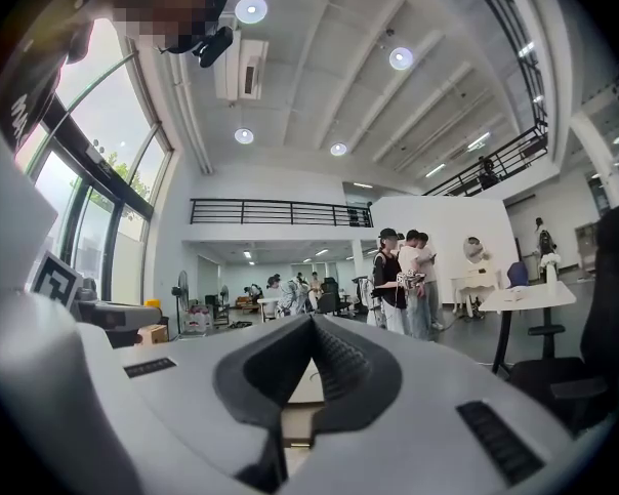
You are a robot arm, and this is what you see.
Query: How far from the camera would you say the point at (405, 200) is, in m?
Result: 3.75 m
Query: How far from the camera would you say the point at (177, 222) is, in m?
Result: 3.19 m
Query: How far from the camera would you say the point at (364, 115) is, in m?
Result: 3.94 m
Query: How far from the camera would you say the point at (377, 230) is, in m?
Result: 4.97 m
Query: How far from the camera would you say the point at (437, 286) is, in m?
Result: 2.04 m
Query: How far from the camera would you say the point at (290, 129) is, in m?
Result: 4.43 m
